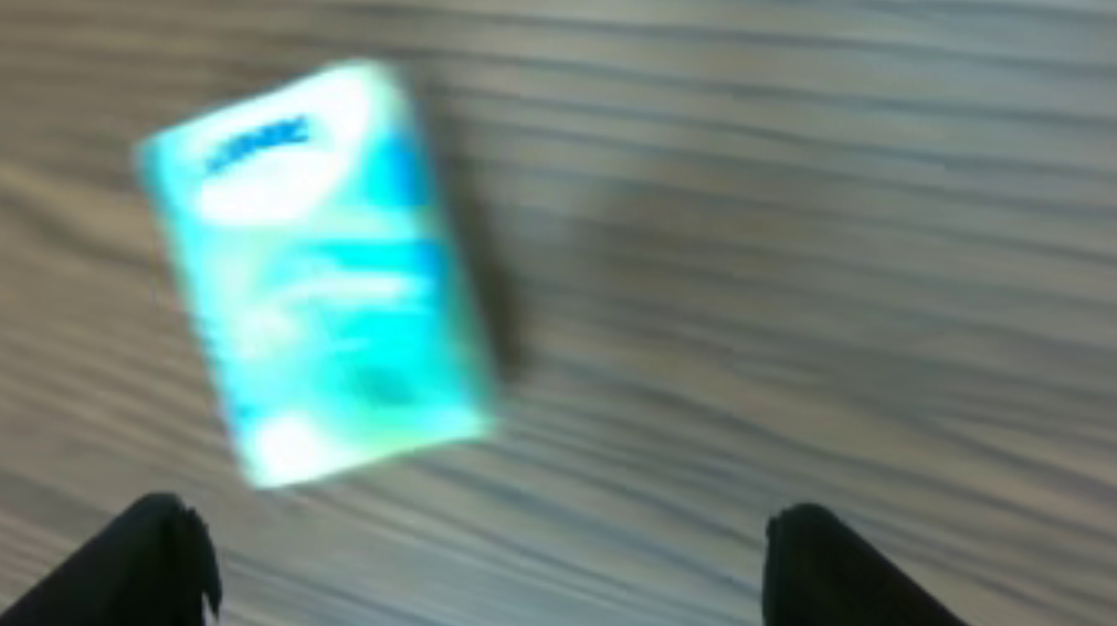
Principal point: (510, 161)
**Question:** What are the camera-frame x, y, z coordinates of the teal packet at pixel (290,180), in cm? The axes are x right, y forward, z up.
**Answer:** (-4.1, 19.9, -0.4)

